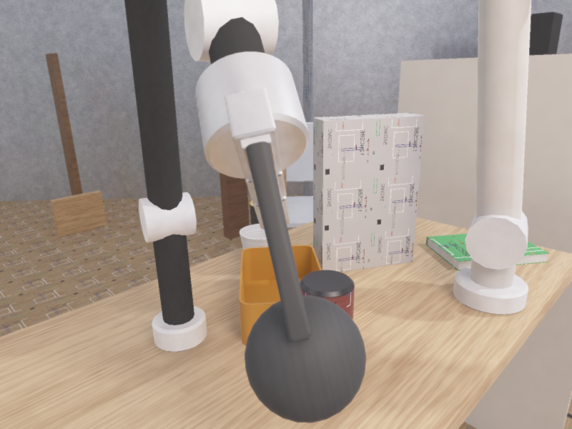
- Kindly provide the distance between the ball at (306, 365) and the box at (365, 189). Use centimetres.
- 58.9 cm.
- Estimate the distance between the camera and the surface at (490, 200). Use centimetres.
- 62.6 cm.
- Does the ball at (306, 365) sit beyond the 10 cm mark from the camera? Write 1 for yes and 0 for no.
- 1
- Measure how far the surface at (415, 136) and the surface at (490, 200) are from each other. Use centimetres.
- 19.1 cm.
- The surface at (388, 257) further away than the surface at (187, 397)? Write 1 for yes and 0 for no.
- 1
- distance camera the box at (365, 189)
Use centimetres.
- 76.4 cm.
